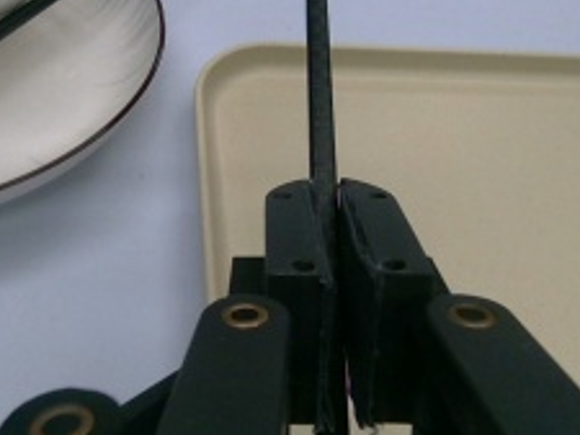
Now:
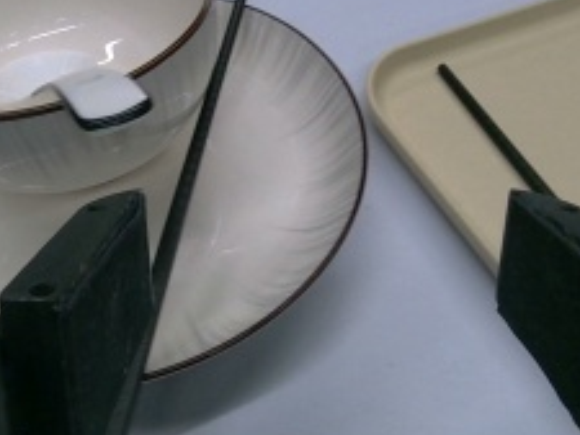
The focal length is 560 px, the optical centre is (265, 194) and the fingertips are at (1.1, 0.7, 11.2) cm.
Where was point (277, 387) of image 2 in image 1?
out of view
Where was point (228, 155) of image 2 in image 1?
[40, 85]
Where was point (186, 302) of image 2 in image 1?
out of view
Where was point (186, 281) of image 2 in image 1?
out of view
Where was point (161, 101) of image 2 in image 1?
out of view
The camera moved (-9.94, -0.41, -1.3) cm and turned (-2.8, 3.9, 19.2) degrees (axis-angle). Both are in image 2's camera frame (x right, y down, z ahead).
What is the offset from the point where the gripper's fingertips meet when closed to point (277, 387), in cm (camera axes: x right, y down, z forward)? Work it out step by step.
Match in image 1: out of view, so can't triangulate
Estimated depth ≈ 17.3 cm
Right of the camera = (x - centre x) * depth / focal length = (277 - 265) * 17.3 / 560 = 0.4 cm
Down from the camera = (y - centre y) * depth / focal length = (387 - 194) * 17.3 / 560 = 6.0 cm
Offset = (right, down, depth) - fingertips = (0.4, 6.0, 17.3) - (1.1, 0.7, 11.2) = (-0.7, 5.3, 6.1) cm
If I closed now, would that point be between the fingertips? no
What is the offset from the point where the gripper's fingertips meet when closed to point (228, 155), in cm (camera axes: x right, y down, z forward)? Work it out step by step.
Match in image 1: (40, 85)
Lens distortion: small
With the camera's turn undone = (40, 85) rotated by (2.8, -3.9, -19.2) degrees = (-36, 143)
Parallax in x = -36 - 228 = -264 px
Pixels from centre = -36 - 265 = -301 px
Depth = (focal length * move right - pixels from centre * move ahead) / parallax = (560 * (-9.94) - (-301) * (-1.3)) / (-264) = (-5566.4 - 391.3) / (-264) = -5957.7 / (-264) = 22.6 cm
Right of the camera = (x - centre x) * depth / focal length = (228 - 265) * 22.6 / 560 = -1.5 cm
Down from the camera = (y - centre y) * depth / focal length = (155 - 194) * 22.6 / 560 = -1.6 cm
Offset = (right, down, depth) - fingertips = (-1.5, -1.6, 22.6) - (1.1, 0.7, 11.2) = (-2.6, -2.3, 11.4) cm
If I closed now, would that point be between the fingertips? no
